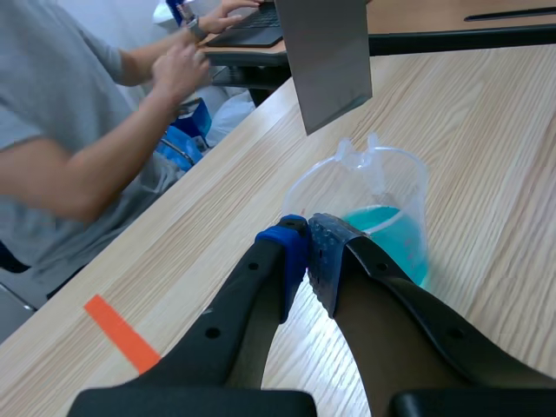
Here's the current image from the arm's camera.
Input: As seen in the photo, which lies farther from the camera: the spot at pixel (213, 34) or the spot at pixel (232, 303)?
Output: Farther: the spot at pixel (213, 34)
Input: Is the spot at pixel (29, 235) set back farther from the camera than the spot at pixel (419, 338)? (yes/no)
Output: Yes.
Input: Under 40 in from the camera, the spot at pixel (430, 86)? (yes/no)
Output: Yes.
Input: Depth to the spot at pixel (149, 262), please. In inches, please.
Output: 15.1 in or so.
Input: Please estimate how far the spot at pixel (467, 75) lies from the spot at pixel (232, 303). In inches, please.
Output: Approximately 18.3 in.
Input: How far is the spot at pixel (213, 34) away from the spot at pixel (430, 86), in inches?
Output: Approximately 30.6 in.
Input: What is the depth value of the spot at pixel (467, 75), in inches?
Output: I'd say 16.6 in.
